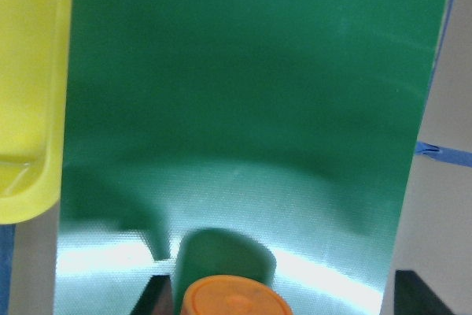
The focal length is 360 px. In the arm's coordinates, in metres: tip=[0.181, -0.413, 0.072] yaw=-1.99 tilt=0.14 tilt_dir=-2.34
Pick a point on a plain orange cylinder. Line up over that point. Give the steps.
Plain orange cylinder: at (224, 305)
Where the gripper would land: (280, 283)
Gap right in the picture ≈ -0.025 m
Gap up in the picture ≈ -0.001 m
Picture right, in the arm's axes = (cos(yaw), sin(yaw)) = (cos(-1.99), sin(-1.99)) = (-0.407, -0.913)
Picture up, in the arm's axes = (-sin(yaw), cos(yaw)) = (0.913, -0.407)
Move = gap right × picture right + gap up × picture up = -0.025 × (-0.407, -0.913) + (-0.001) × (0.913, -0.407) = (0.009, 0.023) m
New position = tip + move = (0.181, -0.413) + (0.009, 0.023) = (0.190, -0.390) m
Distance to move = √(0.009² + 0.023²) = 0.025 m
Lined up before moving (within 0.02 m)? 0.025 ≥ 0.02, so no
